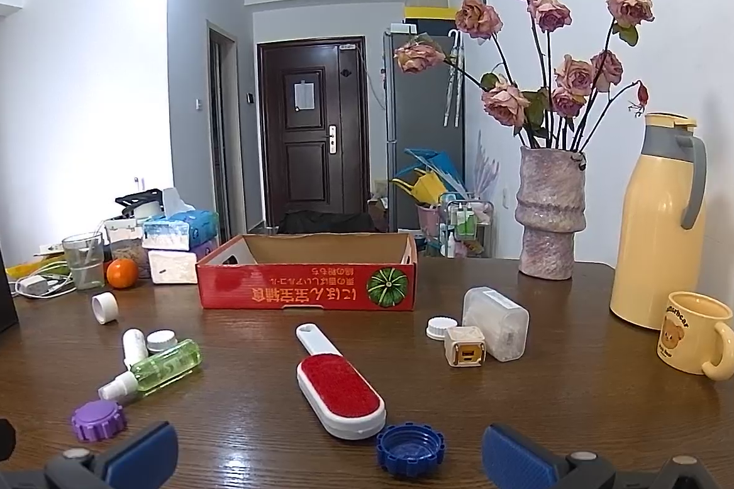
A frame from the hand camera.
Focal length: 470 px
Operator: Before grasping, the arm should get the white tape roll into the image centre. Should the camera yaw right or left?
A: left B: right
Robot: A
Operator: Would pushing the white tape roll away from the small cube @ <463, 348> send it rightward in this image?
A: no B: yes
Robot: A
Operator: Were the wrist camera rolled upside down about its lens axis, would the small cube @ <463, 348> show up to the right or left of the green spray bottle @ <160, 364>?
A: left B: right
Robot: A
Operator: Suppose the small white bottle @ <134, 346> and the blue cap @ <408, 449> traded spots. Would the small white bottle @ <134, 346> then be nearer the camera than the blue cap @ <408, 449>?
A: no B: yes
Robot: B
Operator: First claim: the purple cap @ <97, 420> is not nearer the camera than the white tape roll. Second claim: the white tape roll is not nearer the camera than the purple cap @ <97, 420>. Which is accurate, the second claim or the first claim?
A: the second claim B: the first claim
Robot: A
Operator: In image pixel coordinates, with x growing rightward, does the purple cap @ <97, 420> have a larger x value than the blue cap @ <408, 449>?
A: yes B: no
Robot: B
